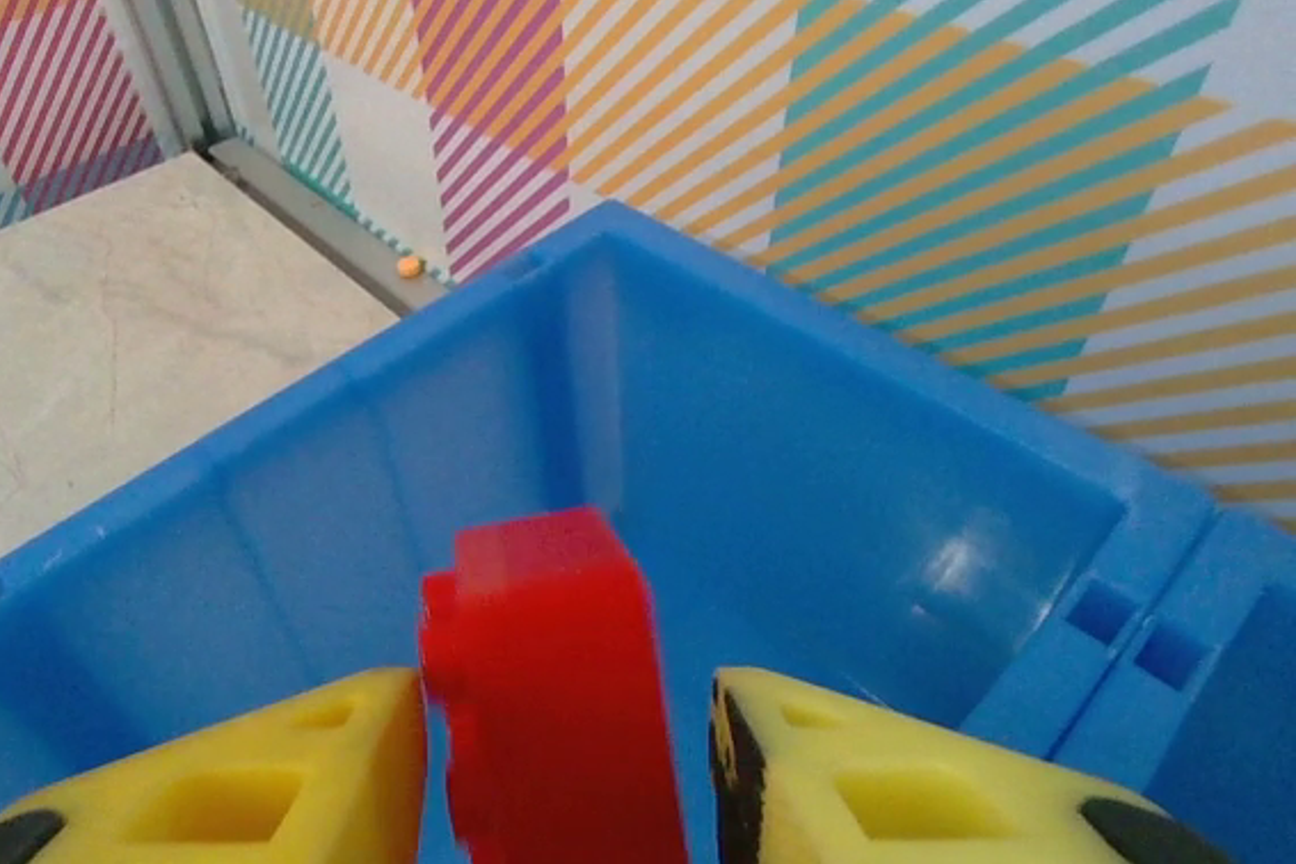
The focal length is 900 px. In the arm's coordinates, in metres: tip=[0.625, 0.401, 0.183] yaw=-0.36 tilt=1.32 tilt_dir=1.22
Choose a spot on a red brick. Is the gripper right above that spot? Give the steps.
Red brick: at (545, 721)
Spot straight below the gripper: (568, 716)
Offset right in the image ≈ -0.002 m
Offset up in the image ≈ -0.006 m
Image right, in the arm's axes = (cos(yaw), sin(yaw)) = (cos(-0.36), sin(-0.36)) = (0.936, -0.352)
Image up, in the arm's axes = (-sin(yaw), cos(yaw)) = (0.352, 0.936)
Move = offset right × image right + offset up × image up = -0.002 × (0.936, -0.352) + (-0.006) × (0.352, 0.936) = (-0.004, -0.005) m
Target = tip + move = (0.625, 0.401) + (-0.004, -0.005) = (0.621, 0.396) m
Length of the move = √((-0.004)² + (-0.005)²) = 0.006 m
Lined up (within 0.02 m)? 0.006 < 0.02, so yes
